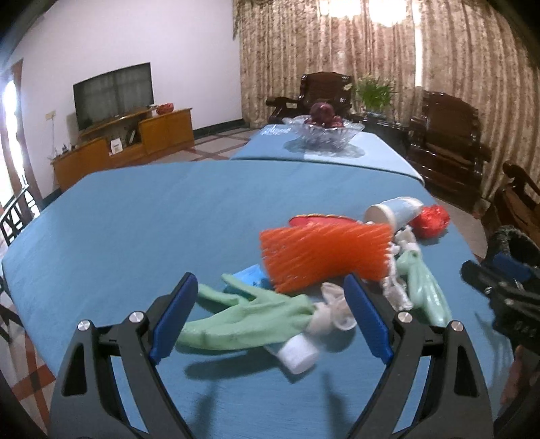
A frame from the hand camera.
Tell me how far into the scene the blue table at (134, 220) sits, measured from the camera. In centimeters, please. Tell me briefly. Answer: 34.1 cm or so.
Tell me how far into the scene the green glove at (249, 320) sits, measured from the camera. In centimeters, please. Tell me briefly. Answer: 15.1 cm or so.
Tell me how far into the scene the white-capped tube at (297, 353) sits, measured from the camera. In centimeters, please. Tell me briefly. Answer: 13.6 cm or so.
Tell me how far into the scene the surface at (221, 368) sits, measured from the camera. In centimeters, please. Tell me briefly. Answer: 14.6 cm or so.
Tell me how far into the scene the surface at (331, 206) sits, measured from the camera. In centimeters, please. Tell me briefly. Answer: 35.1 cm or so.
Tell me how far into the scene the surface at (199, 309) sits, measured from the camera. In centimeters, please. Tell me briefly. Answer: 19.7 cm or so.
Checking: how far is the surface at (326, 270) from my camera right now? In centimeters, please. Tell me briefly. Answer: Estimated at 19.9 cm.
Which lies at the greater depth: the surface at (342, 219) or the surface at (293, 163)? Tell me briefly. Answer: the surface at (293, 163)
